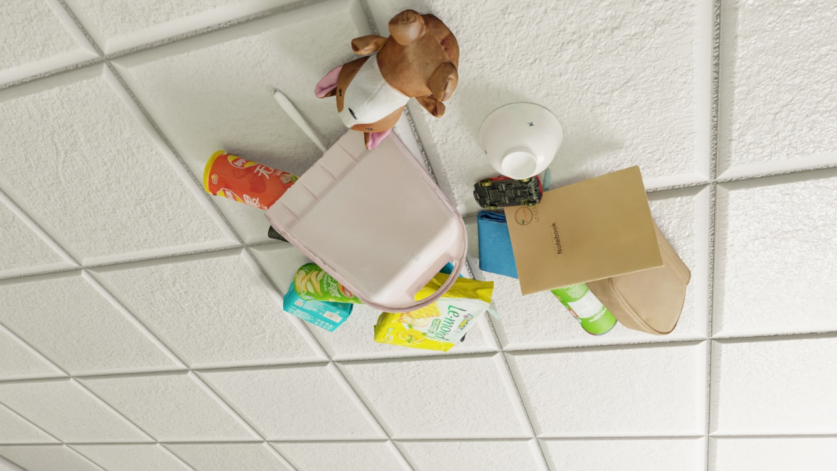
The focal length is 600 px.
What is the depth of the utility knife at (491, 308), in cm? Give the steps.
Edges: (443, 267), (501, 317)
Real size across the line of sight ≈ 14.2 cm
Size in the image = √((501 - 443)² + (317 - 267)²) = 77 px
Distance from the camera = focal length · real size / size in the image = 600 · 14.2 / 77 = 110.6 cm
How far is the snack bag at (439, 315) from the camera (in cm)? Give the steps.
Edges: (374, 339), (493, 284)
Real size across the line of sight ≈ 23.6 cm
Size in the image = √((493 - 374)² + (339 - 284)²) = 131 px
Distance from the camera = focal length · real size / size in the image = 600 · 23.6 / 131 = 108.1 cm
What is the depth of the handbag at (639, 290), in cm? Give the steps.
Edges: (617, 319), (682, 260)
Real size across the line of sight ≈ 13.9 cm
Size in the image = √((682 - 617)² + (319 - 260)²) = 88 px
Distance from the camera = focal length · real size / size in the image = 600 · 13.9 / 88 = 94.8 cm
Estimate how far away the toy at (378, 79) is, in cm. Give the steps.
Edges: (318, 97), (446, 25)
Real size across the line of sight ≈ 18.6 cm
Size in the image = √((446 - 318)² + (97 - 25)²) = 147 px
Distance from the camera = focal length · real size / size in the image = 600 · 18.6 / 147 = 75.9 cm
